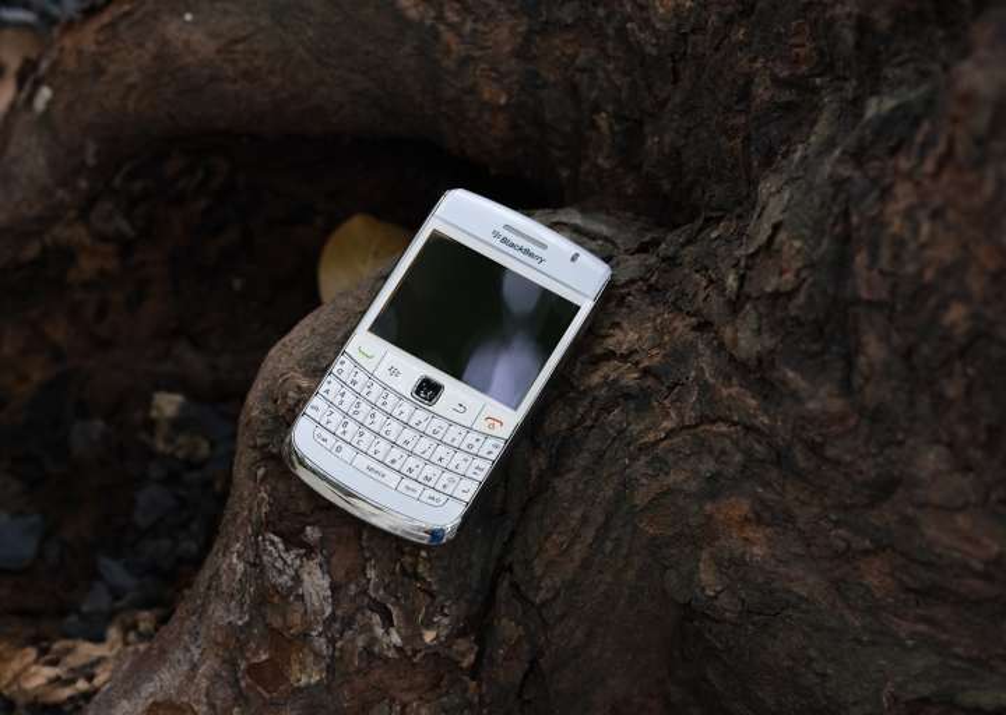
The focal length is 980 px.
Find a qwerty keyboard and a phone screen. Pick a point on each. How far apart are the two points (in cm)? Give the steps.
Qwerty keyboard: pixel (397, 437), depth ≈ 29.0 cm
Phone screen: pixel (474, 320), depth ≈ 29.3 cm
Offset across the image ≈ 4.2 cm
Depth offset = 29.3 − 29.0 = 0.3 cm
Total distance = √(offset across the image² + depth offset²) = √(4.2² + 0.3²) = 4.2 cm
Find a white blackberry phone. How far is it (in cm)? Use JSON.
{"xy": [443, 369], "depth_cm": 29.2}
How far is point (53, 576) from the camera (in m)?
0.39
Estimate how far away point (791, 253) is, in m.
0.24
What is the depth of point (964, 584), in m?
0.24
